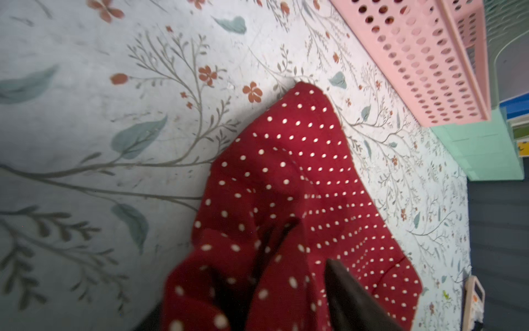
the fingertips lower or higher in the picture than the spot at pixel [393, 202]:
lower
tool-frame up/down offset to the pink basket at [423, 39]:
up 11.3 centimetres
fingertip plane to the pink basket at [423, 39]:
19.1 centimetres
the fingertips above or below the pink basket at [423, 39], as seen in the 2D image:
below
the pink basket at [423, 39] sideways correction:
right 18.5 centimetres
